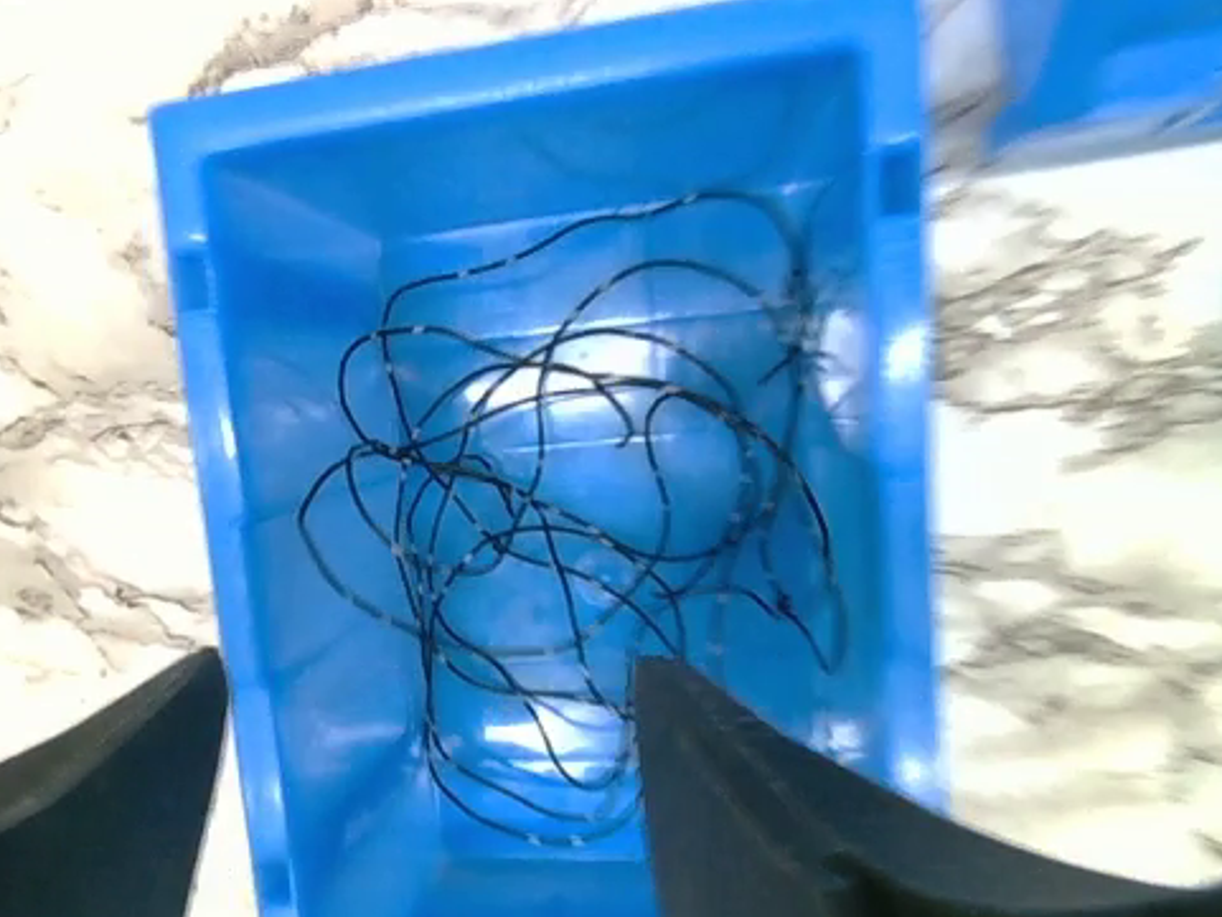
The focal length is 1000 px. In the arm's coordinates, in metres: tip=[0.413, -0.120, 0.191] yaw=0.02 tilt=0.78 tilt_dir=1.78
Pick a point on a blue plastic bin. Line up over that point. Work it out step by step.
Blue plastic bin: pixel (329, 189)
Spot straight below the gripper: (558, 555)
Offset right in the picture ≈ -0.047 m
Offset up in the picture ≈ 0.096 m
Picture right, in the arm's axes = (cos(yaw), sin(yaw)) = (cos(0.02), sin(0.02)) = (1.000, 0.020)
Picture up, in the arm's axes = (-sin(yaw), cos(yaw)) = (-0.020, 1.000)
Move = offset right × picture right + offset up × picture up = -0.047 × (1.000, 0.020) + 0.096 × (-0.020, 1.000) = (-0.049, 0.095) m
New position = tip + move = (0.413, -0.120) + (-0.049, 0.095) = (0.364, -0.025) m
Distance to move = √((-0.049)² + 0.095²) = 0.107 m
Lined up to begin with (within 0.02 m)? 0.107 ≥ 0.02, so no
